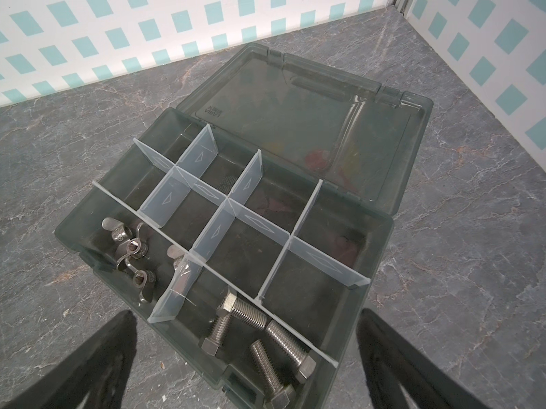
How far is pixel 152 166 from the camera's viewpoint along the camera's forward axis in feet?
0.994

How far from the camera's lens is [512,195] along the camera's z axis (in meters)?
0.295

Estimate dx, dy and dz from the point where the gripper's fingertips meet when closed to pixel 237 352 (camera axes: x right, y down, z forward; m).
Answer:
(-0.023, 0.087, 0.129)

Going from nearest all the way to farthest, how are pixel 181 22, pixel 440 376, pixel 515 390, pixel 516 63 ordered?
pixel 440 376, pixel 515 390, pixel 516 63, pixel 181 22

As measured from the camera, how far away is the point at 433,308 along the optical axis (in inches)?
9.74

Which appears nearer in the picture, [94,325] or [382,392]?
[382,392]

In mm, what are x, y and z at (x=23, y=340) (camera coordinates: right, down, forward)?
(-275, 140, 225)

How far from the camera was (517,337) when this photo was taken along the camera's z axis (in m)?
0.240

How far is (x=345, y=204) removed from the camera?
0.826ft

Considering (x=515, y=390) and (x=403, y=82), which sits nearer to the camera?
(x=515, y=390)

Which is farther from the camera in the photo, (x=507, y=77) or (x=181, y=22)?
(x=181, y=22)

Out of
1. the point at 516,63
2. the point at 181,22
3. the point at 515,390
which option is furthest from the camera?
the point at 181,22

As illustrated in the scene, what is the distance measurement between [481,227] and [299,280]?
207 mm

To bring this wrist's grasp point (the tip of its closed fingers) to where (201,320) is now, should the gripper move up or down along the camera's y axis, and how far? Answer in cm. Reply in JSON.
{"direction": "down", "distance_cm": 6.6}

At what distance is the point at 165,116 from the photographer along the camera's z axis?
11.33 inches

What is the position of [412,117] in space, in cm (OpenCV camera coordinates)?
(18.6, -11.2, 33.3)

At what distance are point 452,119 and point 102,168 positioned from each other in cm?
49.9

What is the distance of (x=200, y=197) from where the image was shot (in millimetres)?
288

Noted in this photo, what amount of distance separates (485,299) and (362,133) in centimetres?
21.1

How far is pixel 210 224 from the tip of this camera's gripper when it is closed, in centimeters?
13.5

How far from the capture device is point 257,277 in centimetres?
25.3

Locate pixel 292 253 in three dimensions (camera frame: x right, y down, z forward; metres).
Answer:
(0.019, 0.051, 0.261)

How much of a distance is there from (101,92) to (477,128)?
0.584 m

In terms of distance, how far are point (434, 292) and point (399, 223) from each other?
71 mm

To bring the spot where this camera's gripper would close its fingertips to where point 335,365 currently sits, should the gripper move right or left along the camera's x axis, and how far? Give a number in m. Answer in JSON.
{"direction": "right", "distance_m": 0.057}

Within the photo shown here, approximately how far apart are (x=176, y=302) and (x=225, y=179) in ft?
0.489

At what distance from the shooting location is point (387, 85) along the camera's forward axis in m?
0.367
